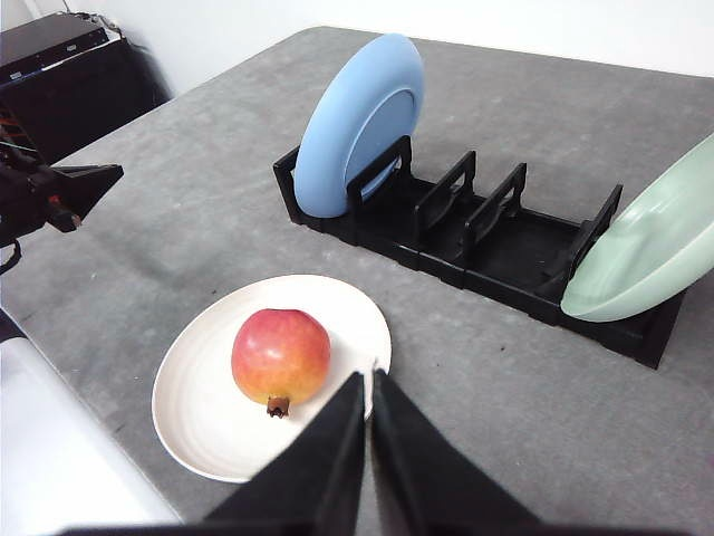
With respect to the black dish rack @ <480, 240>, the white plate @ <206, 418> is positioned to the left in the frame.
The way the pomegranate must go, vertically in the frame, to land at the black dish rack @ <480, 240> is up.
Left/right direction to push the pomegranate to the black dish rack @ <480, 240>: right.
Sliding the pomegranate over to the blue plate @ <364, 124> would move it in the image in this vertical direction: up.
